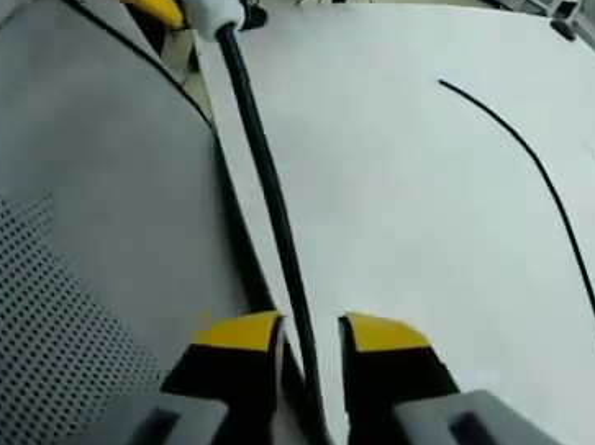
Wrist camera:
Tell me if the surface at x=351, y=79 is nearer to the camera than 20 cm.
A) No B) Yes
A) No
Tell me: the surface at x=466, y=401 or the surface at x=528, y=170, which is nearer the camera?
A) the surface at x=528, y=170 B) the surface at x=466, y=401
B) the surface at x=466, y=401
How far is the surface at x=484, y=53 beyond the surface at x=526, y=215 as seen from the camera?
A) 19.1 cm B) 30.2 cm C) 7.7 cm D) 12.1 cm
A) 19.1 cm
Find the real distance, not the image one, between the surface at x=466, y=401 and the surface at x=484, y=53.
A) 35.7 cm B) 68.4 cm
B) 68.4 cm
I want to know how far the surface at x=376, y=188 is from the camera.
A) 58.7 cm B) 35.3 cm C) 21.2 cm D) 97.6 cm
B) 35.3 cm
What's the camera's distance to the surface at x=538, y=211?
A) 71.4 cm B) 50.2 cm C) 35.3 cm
C) 35.3 cm
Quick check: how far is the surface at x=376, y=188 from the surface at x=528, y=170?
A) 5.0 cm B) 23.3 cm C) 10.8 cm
B) 23.3 cm
